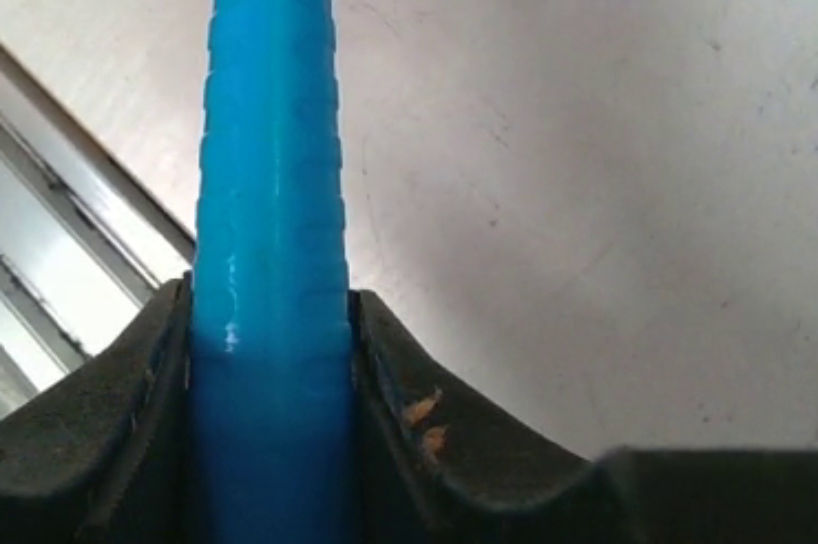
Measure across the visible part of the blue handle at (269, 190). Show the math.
Real span ~ 1.9 cm
Opposite edges: (202, 190), (339, 190)
Span in pixels = 339 - 202 = 137 px
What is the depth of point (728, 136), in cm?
18.7
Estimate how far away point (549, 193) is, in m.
0.200
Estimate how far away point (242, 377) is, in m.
0.110
